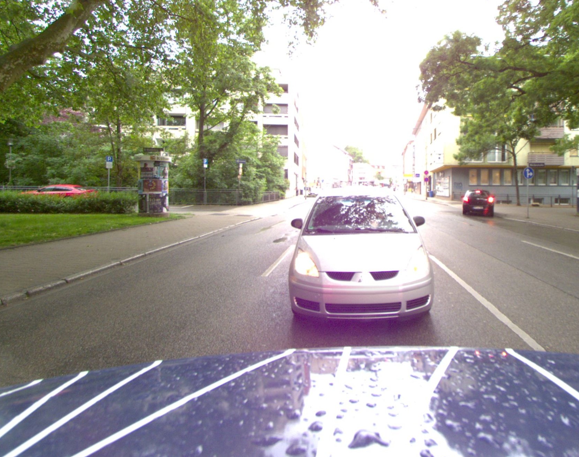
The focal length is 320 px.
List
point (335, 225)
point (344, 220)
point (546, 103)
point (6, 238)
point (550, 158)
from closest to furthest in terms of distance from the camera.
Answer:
point (335, 225) → point (344, 220) → point (6, 238) → point (546, 103) → point (550, 158)

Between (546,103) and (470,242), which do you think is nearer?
(470,242)

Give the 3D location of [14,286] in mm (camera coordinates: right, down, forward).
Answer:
(-4487, 902, 6462)

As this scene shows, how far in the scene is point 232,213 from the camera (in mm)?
20292

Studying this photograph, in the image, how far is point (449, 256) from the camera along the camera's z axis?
22.6 ft

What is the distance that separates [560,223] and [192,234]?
15176 mm

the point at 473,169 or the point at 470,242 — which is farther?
the point at 473,169

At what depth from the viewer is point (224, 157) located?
26.6 m

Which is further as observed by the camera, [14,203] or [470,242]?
[14,203]

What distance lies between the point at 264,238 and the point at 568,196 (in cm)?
3647

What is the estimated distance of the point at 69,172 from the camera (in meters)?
27.0

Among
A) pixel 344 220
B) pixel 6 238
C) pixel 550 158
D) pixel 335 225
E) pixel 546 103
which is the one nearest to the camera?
pixel 335 225

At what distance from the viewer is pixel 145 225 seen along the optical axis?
44.0 feet

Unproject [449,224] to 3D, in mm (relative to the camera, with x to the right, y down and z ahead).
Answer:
(7133, -154, 12989)

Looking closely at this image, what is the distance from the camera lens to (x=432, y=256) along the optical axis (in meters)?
7.07

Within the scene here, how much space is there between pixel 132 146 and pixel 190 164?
584cm

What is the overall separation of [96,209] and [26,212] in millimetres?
3134

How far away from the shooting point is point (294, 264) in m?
3.82

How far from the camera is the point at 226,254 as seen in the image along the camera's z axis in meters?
8.64

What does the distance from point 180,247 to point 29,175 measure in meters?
25.4

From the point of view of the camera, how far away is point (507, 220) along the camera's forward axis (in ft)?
48.1

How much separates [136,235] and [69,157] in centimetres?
2195

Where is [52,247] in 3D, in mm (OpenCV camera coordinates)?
(-5986, 379, 9708)
